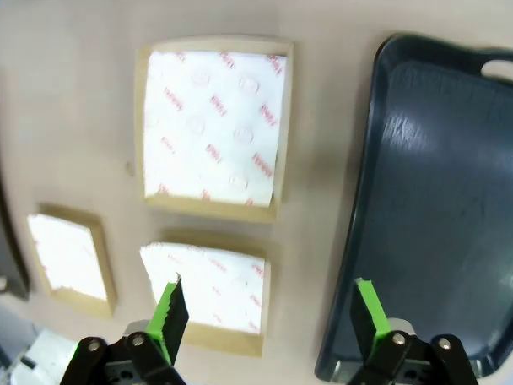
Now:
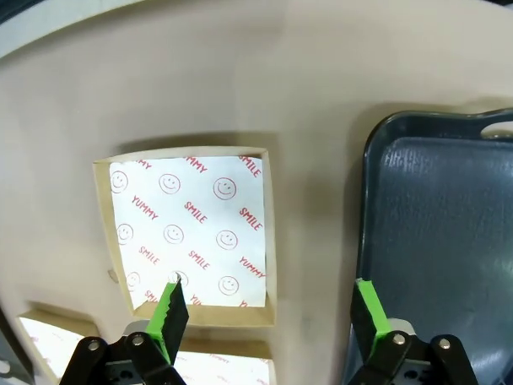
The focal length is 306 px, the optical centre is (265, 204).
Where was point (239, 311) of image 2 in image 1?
[244, 207]
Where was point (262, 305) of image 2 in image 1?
[267, 204]
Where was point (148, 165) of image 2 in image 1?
[184, 57]
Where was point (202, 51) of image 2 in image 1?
out of view
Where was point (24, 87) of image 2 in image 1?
out of view
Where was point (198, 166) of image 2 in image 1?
[229, 61]
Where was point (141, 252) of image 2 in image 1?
[162, 142]
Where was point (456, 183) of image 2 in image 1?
[458, 113]
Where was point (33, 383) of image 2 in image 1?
[26, 299]
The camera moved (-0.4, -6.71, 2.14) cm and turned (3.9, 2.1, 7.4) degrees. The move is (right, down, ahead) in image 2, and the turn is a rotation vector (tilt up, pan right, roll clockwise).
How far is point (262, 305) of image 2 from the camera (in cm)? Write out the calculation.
Match in image 1: (267, 204)
Lens distortion: small
Without the rotation = (267, 204) rotated by (-3.9, -2.1, -7.4) degrees = (257, 225)
Shift in y = 225 - 305 = -80 px
Pixels from centre = 225 - 204 = 21 px
Depth = (focal length · move down - pixels from centre · move ahead) / shift = (306 · (-6.71) - 21 · 2.14) / (-80) = (-2053.26 - 44.94) / (-80) = -2098.2 / (-80) = 26.2 cm
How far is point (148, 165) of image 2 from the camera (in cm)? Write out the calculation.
Match in image 1: (184, 57)
Lens distortion: too large to triangulate
Depth by eye ≈ 22.3 cm
